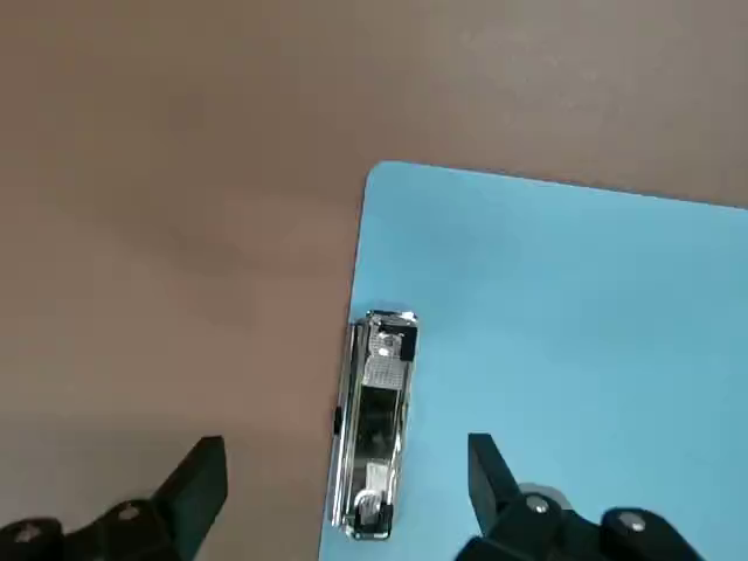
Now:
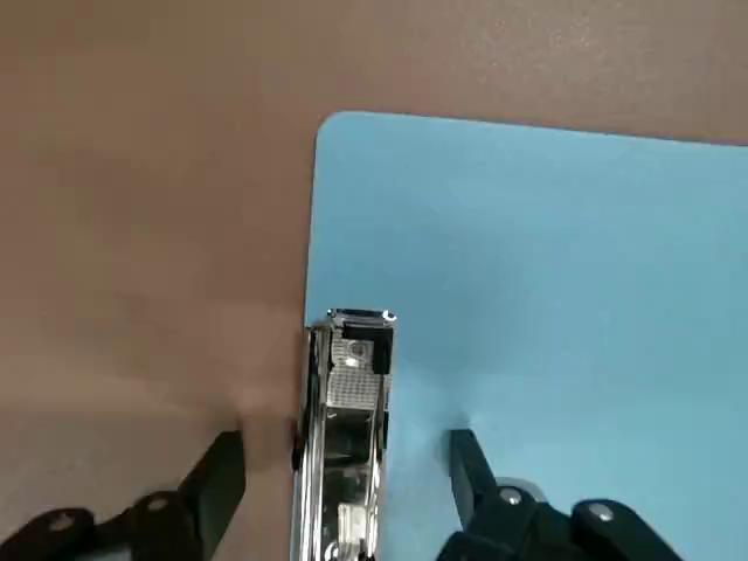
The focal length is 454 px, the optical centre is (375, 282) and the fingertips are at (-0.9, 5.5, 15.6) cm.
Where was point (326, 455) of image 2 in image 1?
[360, 424]
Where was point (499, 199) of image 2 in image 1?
[513, 234]
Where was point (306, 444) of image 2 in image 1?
[345, 415]
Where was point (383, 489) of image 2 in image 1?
[403, 454]
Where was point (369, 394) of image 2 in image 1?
[396, 377]
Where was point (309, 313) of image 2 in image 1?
[353, 314]
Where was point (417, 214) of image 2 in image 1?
[445, 243]
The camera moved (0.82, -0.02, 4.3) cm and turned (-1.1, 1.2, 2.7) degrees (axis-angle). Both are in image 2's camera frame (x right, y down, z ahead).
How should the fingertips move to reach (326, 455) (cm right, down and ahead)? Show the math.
Match in image 1: (360, 424)
Lens distortion: small
With the camera's turn undone = (360, 424) rotated by (1.1, -1.2, -2.7) degrees = (357, 415)
Parallax in y = 415 − 455 = -40 px
Pixels from centre = 415 − 282 = 133 px
Depth = (focal length × move down − pixels from centre × move ahead) / parallax = (454 × (-0.02) − 133 × 4.3) / (-40) = (-9.08 − 571.9) / (-40) = -580.98 / (-40) = 14.5 cm
Right of the camera = (x − centre x) × depth / focal length = (326 − 375) × 14.5 / 454 = -1.6 cm
Down from the camera = (y − centre y) × depth / focal length = (455 − 282) × 14.5 / 454 = 5.5 cm
From the fingertips = (right, down, depth) − fingertips = (-1.6, 5.5, 14.5) − (-0.9, 5.5, 15.6) = (-0.7, 0.0, -1.1) cm
Would closing now pinch that exact spot? yes
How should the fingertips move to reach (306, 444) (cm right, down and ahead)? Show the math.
Match in image 1: (345, 415)
Lens distortion: small
With the camera's turn undone = (345, 415) rotated by (1.1, -1.2, -2.7) degrees = (342, 407)
Parallax in y = 407 − 444 = -37 px
Pixels from centre = 407 − 282 = 125 px
Depth = (focal length × move down − pixels from centre × move ahead) / parallax = (454 × (-0.02) − 125 × 4.3) / (-37) = (-9.08 − 537.5) / (-37) = -546.58 / (-37) = 14.8 cm
Right of the camera = (x − centre x) × depth / focal length = (306 − 375) × 14.8 / 454 = -2.2 cm
Down from the camera = (y − centre y) × depth / focal length = (444 − 282) × 14.8 / 454 = 5.3 cm
From the fingertips = (right, down, depth) − fingertips = (-2.2, 5.3, 14.8) − (-0.9, 5.5, 15.6) = (-1.3, -0.2, -0.8) cm
Would closing now pinch that exact spot? yes
